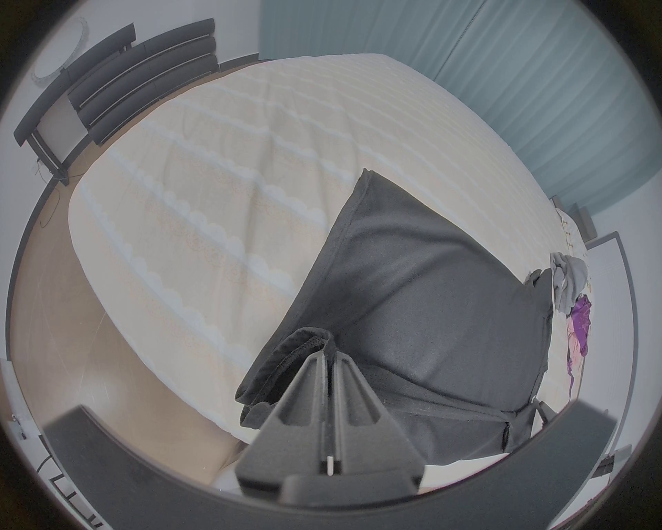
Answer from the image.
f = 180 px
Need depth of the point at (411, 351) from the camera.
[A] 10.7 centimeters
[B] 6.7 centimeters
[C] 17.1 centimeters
[C]
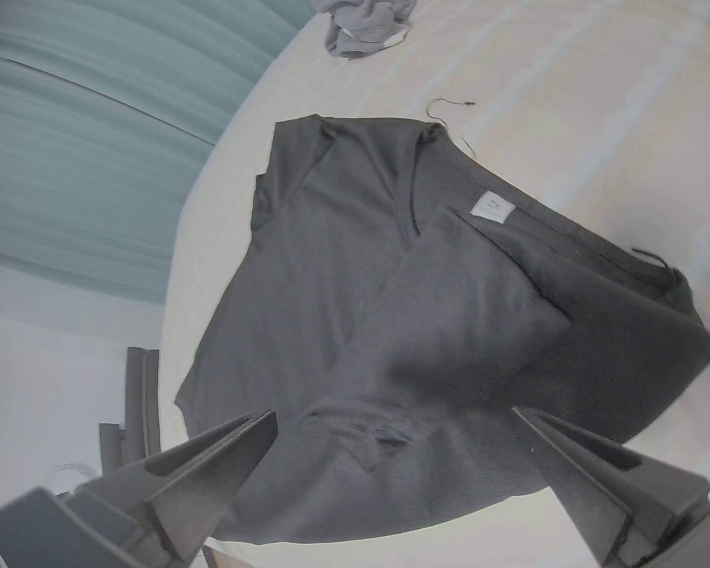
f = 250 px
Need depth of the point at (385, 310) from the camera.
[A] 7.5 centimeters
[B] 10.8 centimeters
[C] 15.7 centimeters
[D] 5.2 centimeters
[C]
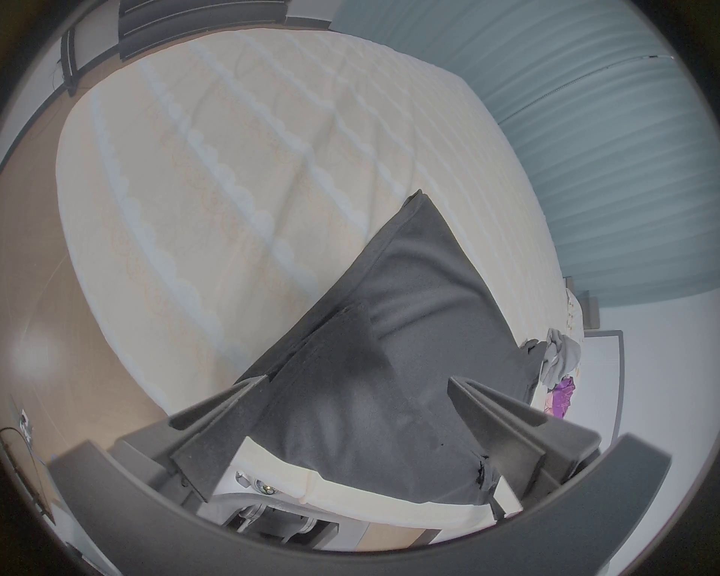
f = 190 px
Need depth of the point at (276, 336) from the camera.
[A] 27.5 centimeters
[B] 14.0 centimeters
[B]
